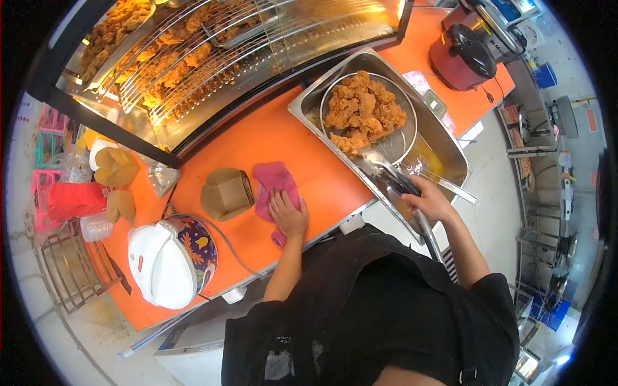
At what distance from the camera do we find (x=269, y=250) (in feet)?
2.025

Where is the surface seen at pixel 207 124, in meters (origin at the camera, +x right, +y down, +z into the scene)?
(-0.266, -0.193, 0.439)

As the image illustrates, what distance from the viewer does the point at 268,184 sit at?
587mm

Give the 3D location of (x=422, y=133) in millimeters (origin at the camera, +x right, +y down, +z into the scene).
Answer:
(379, -216, 556)

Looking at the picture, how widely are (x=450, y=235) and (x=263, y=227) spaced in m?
0.518

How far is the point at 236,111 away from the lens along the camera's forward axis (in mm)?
453

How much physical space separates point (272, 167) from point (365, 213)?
3.348 feet

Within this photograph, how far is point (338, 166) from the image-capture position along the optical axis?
627mm

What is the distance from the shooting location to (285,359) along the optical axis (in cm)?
18.3

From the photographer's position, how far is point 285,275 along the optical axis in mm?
433

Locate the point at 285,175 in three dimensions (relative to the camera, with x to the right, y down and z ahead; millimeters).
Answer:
(-71, -67, 586)

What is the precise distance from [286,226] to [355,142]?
11.90 inches

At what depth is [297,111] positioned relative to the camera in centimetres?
45.1

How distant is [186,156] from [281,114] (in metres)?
0.325

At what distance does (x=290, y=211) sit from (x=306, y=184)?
0.396ft

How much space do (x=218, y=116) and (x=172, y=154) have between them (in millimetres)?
171

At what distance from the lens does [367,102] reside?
0.465m

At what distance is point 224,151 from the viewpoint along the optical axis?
63.0 centimetres
